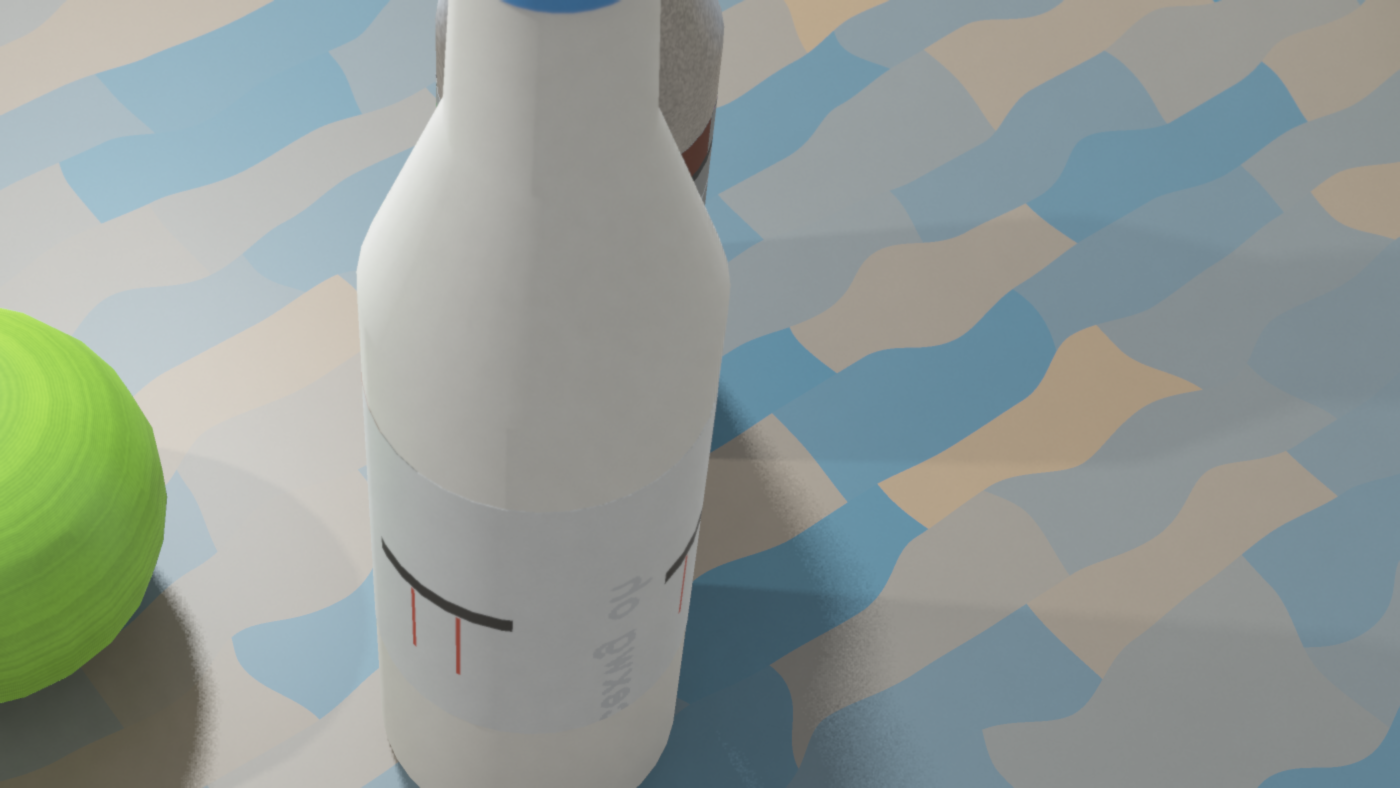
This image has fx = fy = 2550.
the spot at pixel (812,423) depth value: 57cm
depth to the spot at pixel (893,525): 55cm
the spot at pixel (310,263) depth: 58cm
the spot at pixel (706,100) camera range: 49cm
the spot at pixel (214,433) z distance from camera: 55cm
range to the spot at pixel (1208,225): 61cm
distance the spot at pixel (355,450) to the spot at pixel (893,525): 12cm
